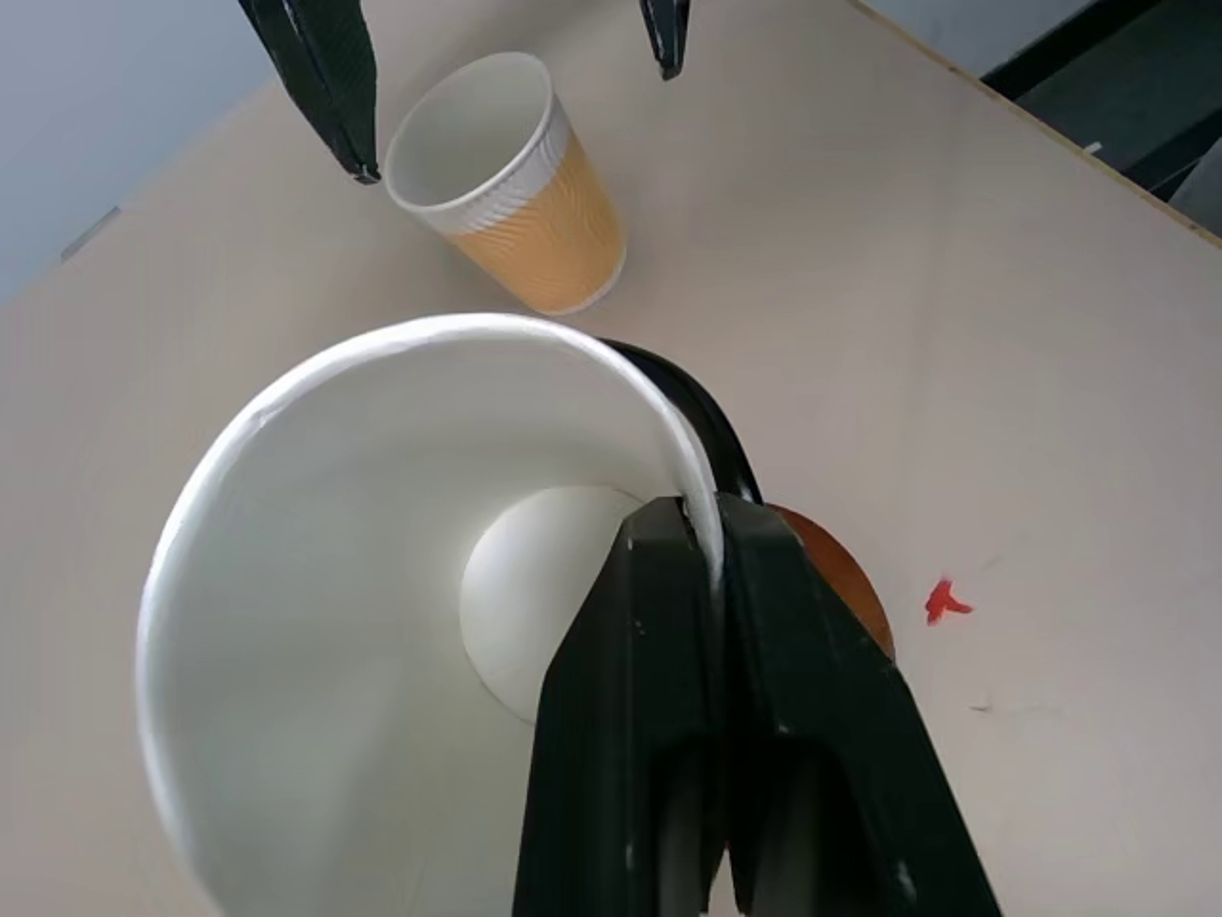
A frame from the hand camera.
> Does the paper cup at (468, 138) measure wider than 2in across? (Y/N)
Y
